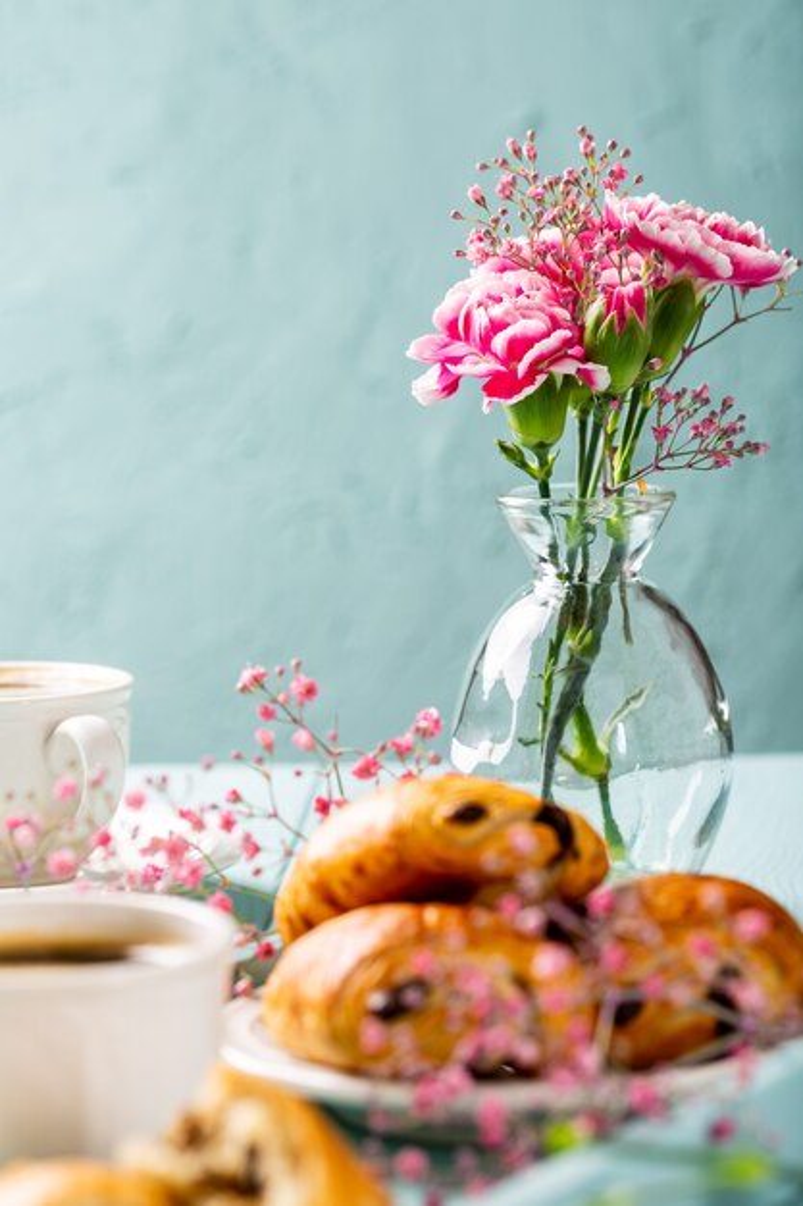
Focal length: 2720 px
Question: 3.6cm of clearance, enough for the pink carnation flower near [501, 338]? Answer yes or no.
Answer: No.

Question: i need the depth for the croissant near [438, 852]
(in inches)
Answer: Roughly 32.8in.

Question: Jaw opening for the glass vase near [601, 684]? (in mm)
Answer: Probably around 99mm.

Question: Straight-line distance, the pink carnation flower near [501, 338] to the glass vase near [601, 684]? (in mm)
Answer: roughly 142mm

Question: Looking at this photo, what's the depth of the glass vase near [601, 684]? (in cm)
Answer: It's about 103.8cm away.

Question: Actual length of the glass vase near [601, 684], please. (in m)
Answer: I'd put the glass vase near [601, 684] at 0.150m.

